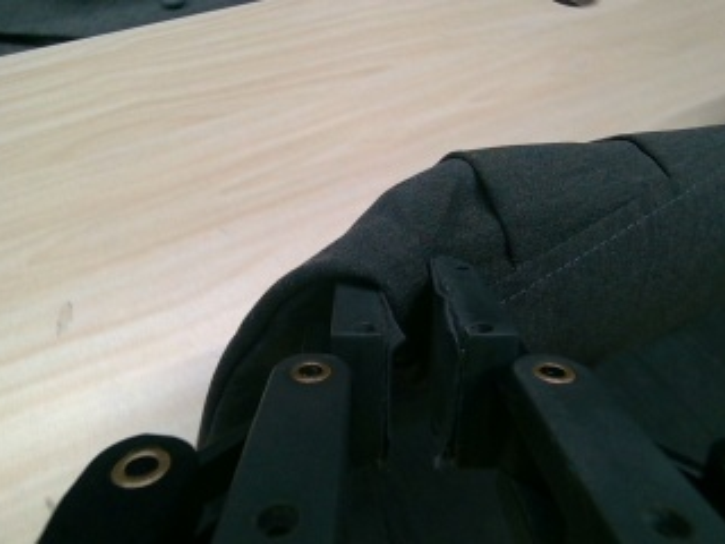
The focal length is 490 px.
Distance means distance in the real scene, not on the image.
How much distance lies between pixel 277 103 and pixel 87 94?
121 millimetres

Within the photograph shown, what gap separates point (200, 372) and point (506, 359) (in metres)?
0.168

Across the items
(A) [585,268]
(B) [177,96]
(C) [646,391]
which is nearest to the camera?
(A) [585,268]

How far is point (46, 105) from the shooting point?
30.2cm

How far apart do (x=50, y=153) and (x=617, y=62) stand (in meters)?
0.392

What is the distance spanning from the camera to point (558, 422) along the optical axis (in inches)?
2.43

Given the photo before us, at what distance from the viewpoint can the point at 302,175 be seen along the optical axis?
284 millimetres

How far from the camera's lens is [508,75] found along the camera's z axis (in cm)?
35.0

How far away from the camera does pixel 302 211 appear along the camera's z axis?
0.269 m

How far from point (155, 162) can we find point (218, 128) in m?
0.044

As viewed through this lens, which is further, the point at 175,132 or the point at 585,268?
the point at 175,132

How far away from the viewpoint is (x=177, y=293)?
0.773ft

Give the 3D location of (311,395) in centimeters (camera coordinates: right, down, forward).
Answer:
(-0.7, 1.7, 6.8)

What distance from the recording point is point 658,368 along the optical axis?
23.3 centimetres

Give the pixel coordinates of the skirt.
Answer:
[603,227]

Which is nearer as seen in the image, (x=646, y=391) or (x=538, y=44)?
(x=646, y=391)

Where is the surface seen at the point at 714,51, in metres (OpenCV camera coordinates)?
(0.278, -0.174, 0.386)

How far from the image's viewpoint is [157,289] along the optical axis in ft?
0.776
